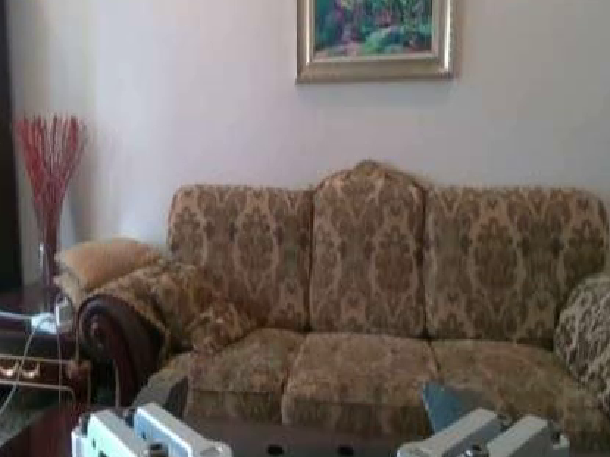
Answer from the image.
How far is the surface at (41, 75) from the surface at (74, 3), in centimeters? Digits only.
39.0
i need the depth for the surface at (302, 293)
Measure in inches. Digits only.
91.5
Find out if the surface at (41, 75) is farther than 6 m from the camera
No
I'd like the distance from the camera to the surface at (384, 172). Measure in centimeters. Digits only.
243.6
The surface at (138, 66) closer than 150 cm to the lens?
No
